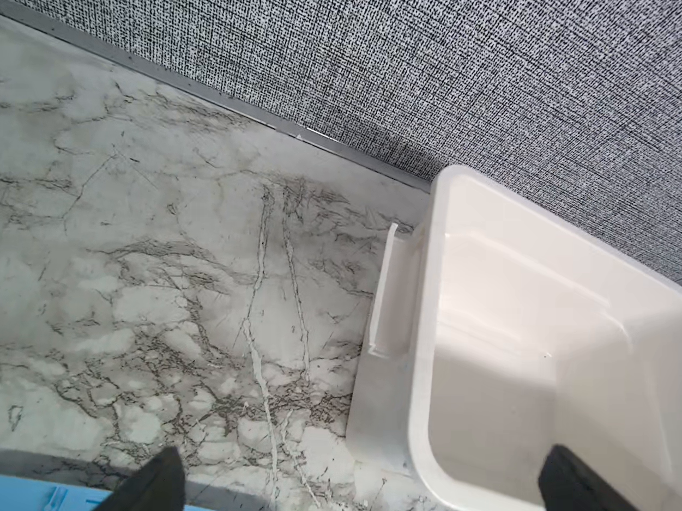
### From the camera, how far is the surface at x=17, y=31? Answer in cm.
Looks like 40.5cm.

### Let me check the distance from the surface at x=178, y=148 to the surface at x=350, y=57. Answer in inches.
Around 8.8in.

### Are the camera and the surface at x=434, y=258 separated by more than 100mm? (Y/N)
Y

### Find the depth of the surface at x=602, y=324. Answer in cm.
The depth is 41.0cm.

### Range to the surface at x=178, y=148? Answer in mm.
That's 414mm.

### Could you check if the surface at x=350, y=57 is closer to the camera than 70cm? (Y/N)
Y

